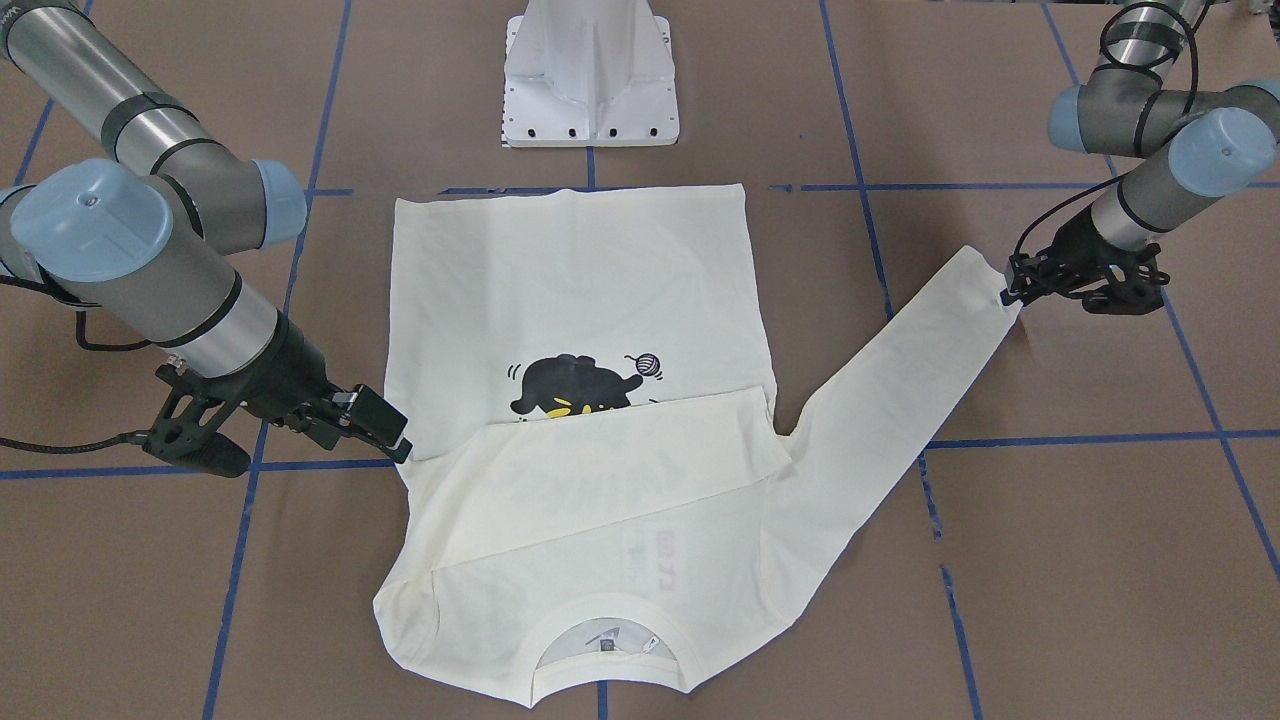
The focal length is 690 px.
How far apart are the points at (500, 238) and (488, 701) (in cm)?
57.6
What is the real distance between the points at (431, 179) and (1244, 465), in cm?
113.8
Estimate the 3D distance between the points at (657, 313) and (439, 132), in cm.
43.6
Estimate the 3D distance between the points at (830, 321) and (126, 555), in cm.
87.6
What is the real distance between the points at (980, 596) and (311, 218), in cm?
97.8
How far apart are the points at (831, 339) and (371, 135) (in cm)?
72.2
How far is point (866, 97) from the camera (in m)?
1.103
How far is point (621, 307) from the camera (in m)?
0.916
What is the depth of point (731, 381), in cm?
87.9
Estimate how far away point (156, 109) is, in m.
0.599
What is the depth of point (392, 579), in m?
0.742
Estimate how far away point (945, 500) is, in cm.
83.0
